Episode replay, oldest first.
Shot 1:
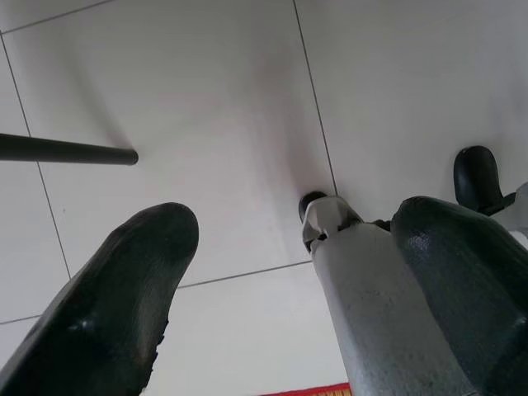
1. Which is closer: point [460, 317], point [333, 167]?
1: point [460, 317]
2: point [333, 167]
1: point [460, 317]
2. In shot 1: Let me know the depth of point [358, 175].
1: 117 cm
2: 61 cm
2: 61 cm
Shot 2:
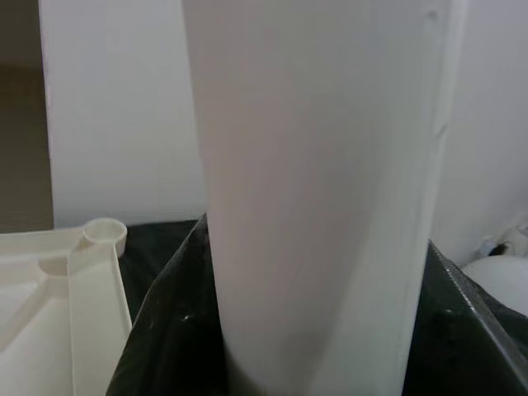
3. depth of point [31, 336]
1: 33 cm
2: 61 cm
1: 33 cm
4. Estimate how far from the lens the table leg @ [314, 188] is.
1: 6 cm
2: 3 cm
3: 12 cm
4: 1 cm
1: 6 cm
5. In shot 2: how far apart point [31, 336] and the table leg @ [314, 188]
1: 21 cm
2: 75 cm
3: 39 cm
3: 39 cm
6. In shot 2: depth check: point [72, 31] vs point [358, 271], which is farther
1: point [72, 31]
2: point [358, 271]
1: point [72, 31]
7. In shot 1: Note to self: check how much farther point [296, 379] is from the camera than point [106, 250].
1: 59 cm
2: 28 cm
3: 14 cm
1: 59 cm
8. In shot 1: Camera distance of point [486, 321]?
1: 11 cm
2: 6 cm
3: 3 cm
2: 6 cm
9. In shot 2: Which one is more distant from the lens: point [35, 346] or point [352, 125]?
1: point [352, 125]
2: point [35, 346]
2: point [35, 346]
